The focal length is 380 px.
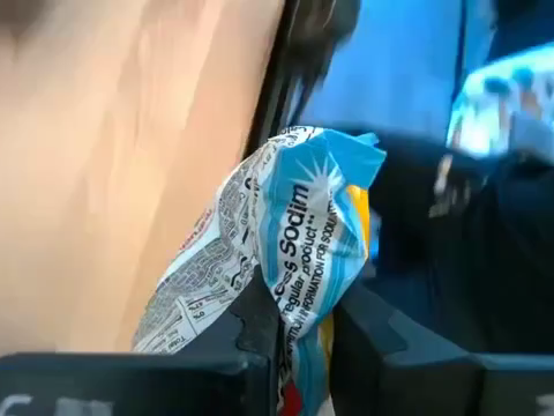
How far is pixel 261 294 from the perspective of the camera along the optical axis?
8.2cm

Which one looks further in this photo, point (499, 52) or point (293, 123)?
point (499, 52)

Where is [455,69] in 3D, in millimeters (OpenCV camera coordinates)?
(1071, -831, 2289)

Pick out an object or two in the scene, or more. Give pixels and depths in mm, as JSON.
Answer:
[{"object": "blue-labelled crinkled plastic ramen packet", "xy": [289, 242], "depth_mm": 81}]

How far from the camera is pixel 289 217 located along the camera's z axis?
0.267 ft

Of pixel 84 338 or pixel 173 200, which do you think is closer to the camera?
pixel 84 338

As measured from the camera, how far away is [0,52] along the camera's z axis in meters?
0.185

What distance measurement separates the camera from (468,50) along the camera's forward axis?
2.368m

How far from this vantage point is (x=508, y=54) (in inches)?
90.90

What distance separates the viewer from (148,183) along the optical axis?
0.759ft

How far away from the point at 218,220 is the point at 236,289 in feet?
0.082

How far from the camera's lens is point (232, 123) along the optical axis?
278 mm

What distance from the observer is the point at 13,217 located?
0.600 feet

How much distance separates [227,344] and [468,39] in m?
2.820

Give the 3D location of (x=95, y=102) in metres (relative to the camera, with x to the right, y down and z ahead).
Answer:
(-0.107, -0.062, 0.214)

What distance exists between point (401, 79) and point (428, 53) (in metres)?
0.356

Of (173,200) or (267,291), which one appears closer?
(267,291)

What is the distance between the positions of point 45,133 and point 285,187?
17.3 cm
